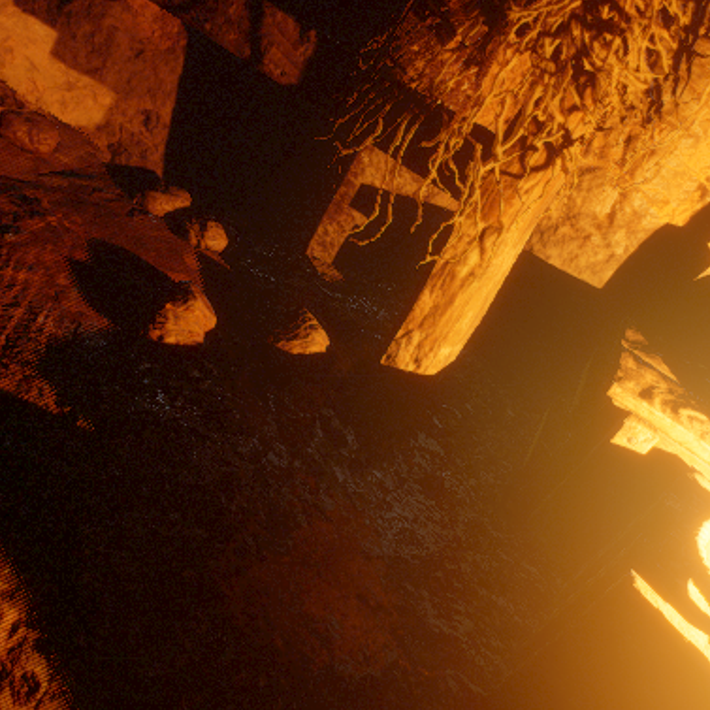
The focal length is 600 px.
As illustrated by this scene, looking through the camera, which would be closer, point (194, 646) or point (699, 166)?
point (194, 646)

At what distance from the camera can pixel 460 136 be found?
1.55 meters

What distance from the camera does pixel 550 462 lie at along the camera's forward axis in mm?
2090

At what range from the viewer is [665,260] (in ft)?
7.60

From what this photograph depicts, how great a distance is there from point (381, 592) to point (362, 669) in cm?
22

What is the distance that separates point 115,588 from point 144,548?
105 millimetres

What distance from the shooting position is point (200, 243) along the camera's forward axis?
8.36ft

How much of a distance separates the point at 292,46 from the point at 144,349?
1.24 m

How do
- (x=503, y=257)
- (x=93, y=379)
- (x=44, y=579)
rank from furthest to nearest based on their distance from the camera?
(x=503, y=257) → (x=93, y=379) → (x=44, y=579)

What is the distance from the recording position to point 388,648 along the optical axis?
1567 mm

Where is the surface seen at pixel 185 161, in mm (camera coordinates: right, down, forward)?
(-837, -963, 2835)

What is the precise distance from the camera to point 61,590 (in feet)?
4.17

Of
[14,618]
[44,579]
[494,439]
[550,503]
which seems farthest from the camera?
[494,439]

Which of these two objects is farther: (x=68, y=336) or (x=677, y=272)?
(x=677, y=272)

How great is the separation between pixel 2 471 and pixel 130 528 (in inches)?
12.7

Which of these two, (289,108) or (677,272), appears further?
(289,108)

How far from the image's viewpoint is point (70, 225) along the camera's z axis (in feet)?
7.61

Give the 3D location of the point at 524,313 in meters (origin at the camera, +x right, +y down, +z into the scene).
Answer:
(0.75, -0.20, 2.73)

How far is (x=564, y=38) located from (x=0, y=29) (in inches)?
95.7

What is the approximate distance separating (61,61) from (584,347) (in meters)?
2.64

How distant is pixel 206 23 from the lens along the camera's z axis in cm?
226

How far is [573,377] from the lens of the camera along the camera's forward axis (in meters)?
2.72

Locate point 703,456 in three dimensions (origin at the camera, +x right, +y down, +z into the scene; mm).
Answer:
(988, 274, 1807)
